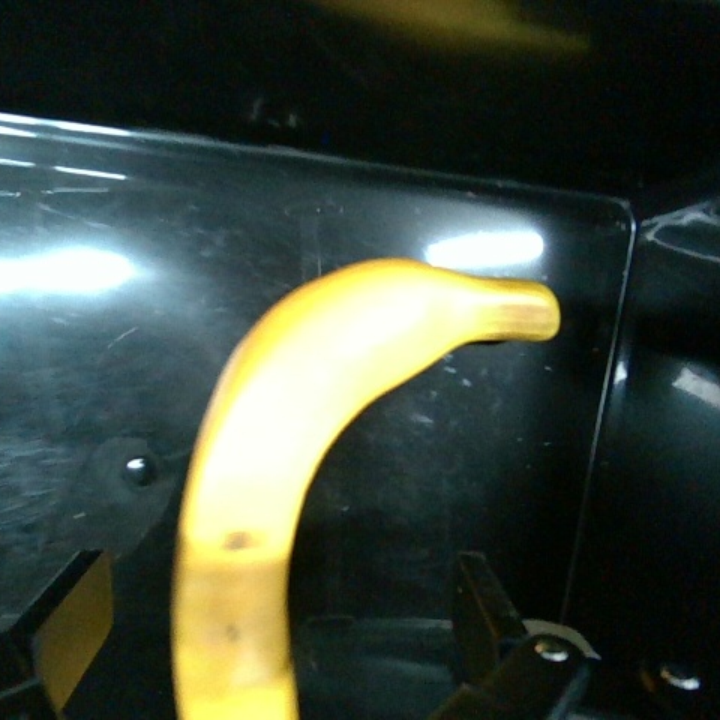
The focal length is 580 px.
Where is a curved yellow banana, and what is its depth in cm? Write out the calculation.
Location: (362, 329)
Endpoints: (174, 668), (443, 271)
Apparent span = sqrt((443 - 174)^2 + (668 - 271)^2) = 480 px
Physical span: about 13.2 cm
Distance from the camera = focal length * physical span / apparent span = 580 * 13.2 / 480 = 15.9 cm
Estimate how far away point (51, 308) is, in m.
0.19
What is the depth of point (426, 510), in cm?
19.3
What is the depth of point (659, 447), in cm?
17.4
